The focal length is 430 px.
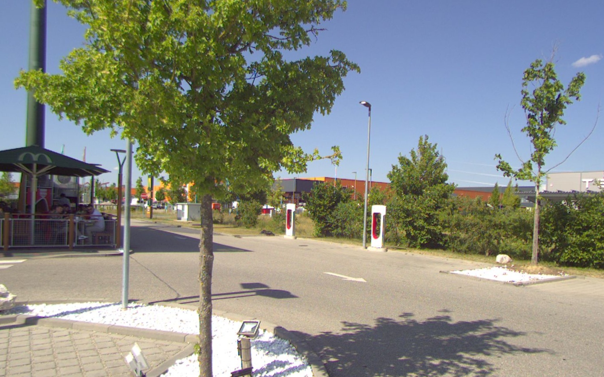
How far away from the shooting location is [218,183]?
302 cm

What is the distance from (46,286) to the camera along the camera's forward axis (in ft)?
23.5

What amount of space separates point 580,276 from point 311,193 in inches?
609

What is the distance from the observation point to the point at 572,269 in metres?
12.2

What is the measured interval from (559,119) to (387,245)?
8130mm

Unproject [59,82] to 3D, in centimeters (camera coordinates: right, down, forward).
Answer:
(-171, -72, 307)

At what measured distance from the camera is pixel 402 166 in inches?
964

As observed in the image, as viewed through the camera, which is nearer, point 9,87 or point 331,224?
point 9,87

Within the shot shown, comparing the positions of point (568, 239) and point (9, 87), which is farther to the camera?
point (568, 239)

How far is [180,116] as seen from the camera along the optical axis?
10.0 feet

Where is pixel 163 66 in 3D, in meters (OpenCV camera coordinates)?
(-0.85, -0.72, 2.68)

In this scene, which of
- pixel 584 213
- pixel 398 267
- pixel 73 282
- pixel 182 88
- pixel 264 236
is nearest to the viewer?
pixel 182 88

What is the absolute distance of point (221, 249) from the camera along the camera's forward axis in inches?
568

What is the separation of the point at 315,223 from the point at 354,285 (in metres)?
16.9

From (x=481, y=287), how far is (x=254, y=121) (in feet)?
24.9

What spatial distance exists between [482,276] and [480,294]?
3108 mm

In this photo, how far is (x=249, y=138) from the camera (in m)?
2.99

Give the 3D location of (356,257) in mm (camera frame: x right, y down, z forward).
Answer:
(1789, 2189, 14175)

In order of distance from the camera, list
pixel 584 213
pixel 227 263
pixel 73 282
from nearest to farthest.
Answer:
pixel 73 282 < pixel 227 263 < pixel 584 213

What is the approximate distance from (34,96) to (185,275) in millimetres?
6196

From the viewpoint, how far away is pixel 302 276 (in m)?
9.16

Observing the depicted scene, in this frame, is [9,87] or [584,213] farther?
[584,213]

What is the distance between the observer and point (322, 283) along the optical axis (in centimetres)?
854
